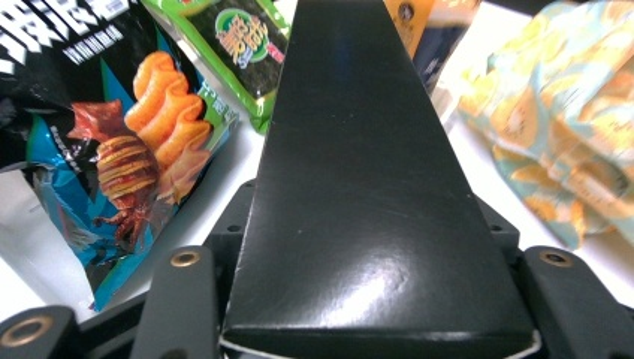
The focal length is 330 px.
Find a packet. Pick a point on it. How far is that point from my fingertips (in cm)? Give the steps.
Where the fingertips would meet: pixel (345, 201), depth ≈ 11.4 cm
Packet: pixel (117, 120), depth ≈ 15.5 cm
Forward = object depth - fingertip depth = 15.5 - 11.4 = 4.1 cm
Right of the fingertips ≈ -10.6 cm
Down from the fingertips ≈ -3.6 cm
Straight-line distance = √(forward² + right² + down²) = √(4.1² + (-10.6)² + (-3.6)²) = 11.9 cm
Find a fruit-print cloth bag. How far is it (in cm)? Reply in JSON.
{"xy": [546, 106], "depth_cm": 22.6}
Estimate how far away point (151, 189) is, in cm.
16.9
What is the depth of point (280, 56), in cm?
30.8
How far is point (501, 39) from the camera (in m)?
0.48
